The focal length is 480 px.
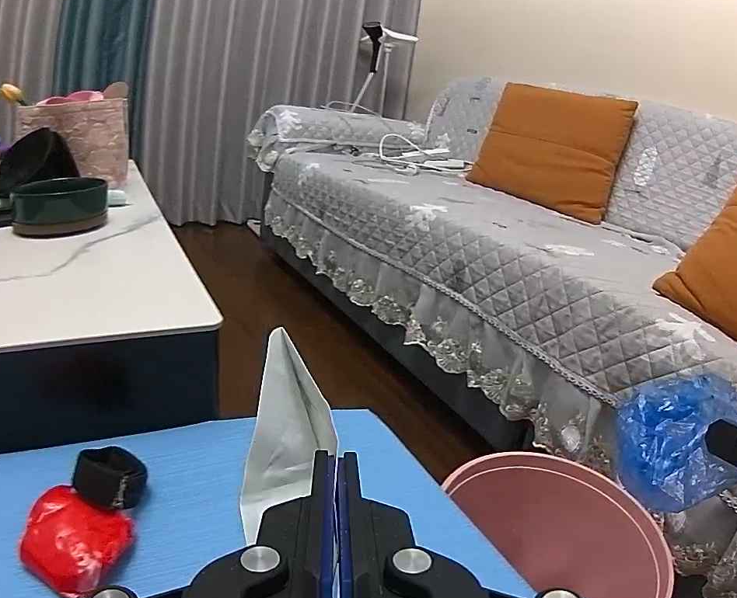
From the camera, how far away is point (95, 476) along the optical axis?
250 millimetres

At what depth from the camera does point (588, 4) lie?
1332 millimetres

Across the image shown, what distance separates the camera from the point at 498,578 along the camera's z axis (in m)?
0.279

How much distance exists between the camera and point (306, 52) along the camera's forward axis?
207.1 centimetres

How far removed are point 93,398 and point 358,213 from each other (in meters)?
0.912

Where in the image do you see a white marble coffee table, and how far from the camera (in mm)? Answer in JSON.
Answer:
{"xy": [40, 296], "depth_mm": 347}

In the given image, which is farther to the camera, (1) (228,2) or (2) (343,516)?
(1) (228,2)

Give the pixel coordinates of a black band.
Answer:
[113,477]

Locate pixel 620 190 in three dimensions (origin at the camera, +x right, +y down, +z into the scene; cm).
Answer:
(72.4, -32.4, 121.9)

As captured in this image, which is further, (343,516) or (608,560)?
(608,560)

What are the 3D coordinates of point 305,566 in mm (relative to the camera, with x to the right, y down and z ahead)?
(-11, 48, 76)

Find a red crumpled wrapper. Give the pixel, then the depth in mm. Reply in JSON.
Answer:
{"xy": [75, 538], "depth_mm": 218}

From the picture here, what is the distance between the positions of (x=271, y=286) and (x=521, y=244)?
0.968m

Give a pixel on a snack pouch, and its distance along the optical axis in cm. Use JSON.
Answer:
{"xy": [286, 430], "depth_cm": 13.8}

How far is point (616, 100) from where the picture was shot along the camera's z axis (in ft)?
3.898

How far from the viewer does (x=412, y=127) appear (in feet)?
6.325

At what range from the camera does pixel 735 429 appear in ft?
0.597

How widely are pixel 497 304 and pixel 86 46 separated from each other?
6.101 feet

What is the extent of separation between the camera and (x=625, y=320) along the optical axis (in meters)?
0.591

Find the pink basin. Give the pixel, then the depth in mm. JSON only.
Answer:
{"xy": [564, 523], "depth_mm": 463}

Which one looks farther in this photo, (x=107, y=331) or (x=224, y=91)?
(x=224, y=91)

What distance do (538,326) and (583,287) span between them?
0.334ft
